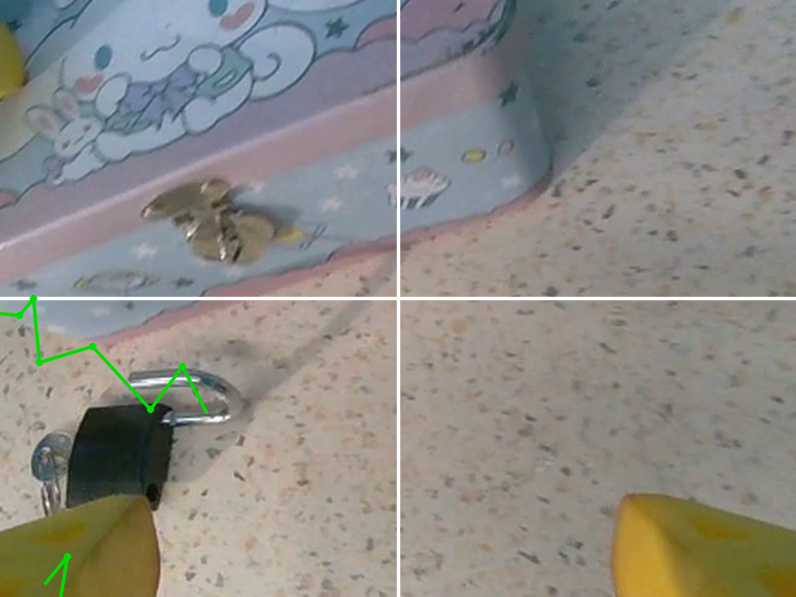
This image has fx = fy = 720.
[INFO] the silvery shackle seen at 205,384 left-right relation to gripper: left
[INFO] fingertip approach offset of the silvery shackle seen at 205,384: 10.0 centimetres
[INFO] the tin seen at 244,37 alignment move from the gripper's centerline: left: 3.2 centimetres / up: 4.5 centimetres
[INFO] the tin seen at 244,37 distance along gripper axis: 10.8 centimetres
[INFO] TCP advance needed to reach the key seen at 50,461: 10.8 centimetres
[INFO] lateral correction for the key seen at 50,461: left
